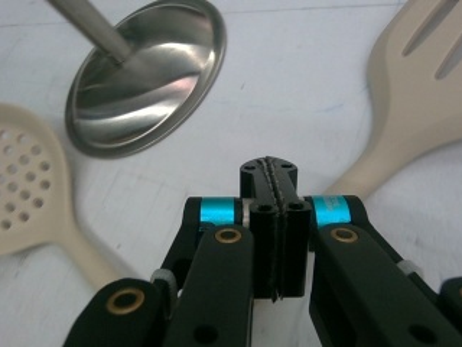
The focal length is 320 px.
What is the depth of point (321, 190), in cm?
14.6
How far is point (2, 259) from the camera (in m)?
0.219
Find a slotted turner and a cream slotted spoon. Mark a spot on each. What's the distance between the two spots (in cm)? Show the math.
Slotted turner: at (432, 112), depth ≈ 13.7 cm
Cream slotted spoon: at (0, 213), depth ≈ 21.2 cm
Gap across the image ≈ 25.2 cm
Depth gap = 21.2 − 13.7 = 7.5 cm
Total distance = √(gap across the image² + depth gap²) = √(25.2² + 7.5²) = 26.3 cm
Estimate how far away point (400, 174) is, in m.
0.134
